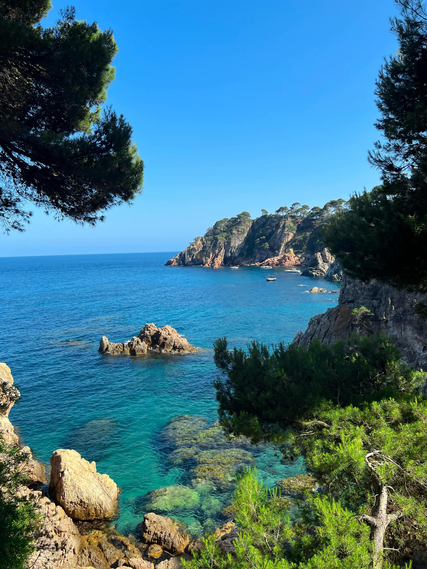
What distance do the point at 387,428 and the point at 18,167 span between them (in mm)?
10732

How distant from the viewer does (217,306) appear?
2131 inches

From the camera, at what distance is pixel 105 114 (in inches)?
335

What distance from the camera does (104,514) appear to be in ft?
39.2

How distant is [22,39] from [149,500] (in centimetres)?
1560

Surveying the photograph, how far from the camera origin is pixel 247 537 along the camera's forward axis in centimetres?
534

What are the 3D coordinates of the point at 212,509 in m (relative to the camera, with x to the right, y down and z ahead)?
(-0.05, 8.87, 12.34)

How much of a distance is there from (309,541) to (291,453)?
223 cm

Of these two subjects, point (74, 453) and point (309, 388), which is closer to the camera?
point (309, 388)

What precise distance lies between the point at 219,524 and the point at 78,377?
1866 cm

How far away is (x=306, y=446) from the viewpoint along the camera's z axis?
6.82m

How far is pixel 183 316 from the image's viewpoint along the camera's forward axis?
47.4 meters

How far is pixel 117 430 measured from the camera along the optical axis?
18.7 metres

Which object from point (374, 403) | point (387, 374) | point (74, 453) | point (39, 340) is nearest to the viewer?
point (374, 403)

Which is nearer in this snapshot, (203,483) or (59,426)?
(203,483)

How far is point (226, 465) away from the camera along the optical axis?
15.1 m

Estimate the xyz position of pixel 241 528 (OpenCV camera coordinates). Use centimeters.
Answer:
(52, 454, 582)

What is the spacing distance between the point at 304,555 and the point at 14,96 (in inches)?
444

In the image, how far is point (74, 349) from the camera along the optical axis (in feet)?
107

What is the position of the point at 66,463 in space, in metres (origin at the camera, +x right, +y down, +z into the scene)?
(-5.81, 7.12, 12.42)

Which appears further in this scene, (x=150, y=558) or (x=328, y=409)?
(x=150, y=558)

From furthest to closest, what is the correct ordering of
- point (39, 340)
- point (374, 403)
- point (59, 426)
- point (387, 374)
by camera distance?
point (39, 340)
point (59, 426)
point (387, 374)
point (374, 403)

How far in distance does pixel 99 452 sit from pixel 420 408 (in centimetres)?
1572
